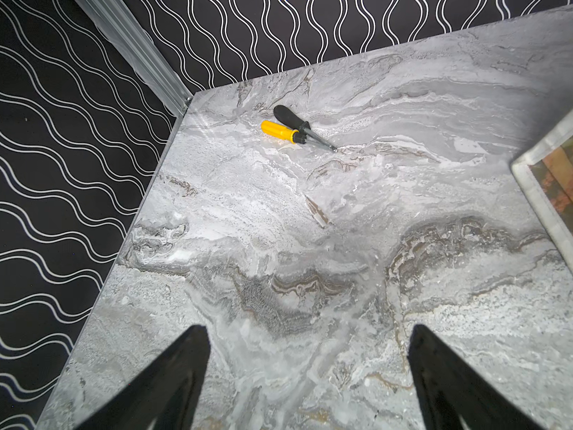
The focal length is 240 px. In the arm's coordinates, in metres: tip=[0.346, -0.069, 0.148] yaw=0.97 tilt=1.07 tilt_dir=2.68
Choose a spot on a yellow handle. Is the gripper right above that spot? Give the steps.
Yellow handle: pixel (271, 129)
Going straight down, the gripper lands at: (348, 359)
Gap right in the picture ≈ -0.086 m
Gap up in the picture ≈ 0.278 m
Picture right, in the arm's axes = (cos(yaw), sin(yaw)) = (cos(0.97), sin(0.97)) = (0.565, 0.825)
Picture up, in the arm's axes = (-sin(yaw), cos(yaw)) = (-0.825, 0.565)
Move = gap right × picture right + gap up × picture up = -0.086 × (0.565, 0.825) + 0.278 × (-0.825, 0.565) = (-0.278, 0.086) m
Goal = tip + move = (0.346, -0.069) + (-0.278, 0.086) = (0.068, 0.017) m
Length of the move = √((-0.278)² + 0.086²) = 0.291 m
Lined up (within 0.02 m)? 0.291 ≥ 0.02, so no
